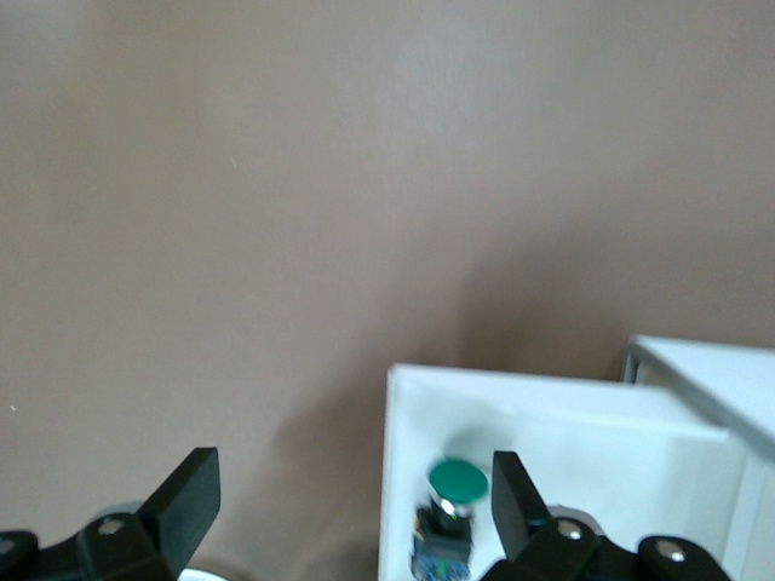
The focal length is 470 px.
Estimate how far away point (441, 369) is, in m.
0.38
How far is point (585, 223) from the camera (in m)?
0.34
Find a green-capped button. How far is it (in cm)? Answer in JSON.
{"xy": [455, 478], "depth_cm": 28.3}
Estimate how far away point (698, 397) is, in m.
0.26
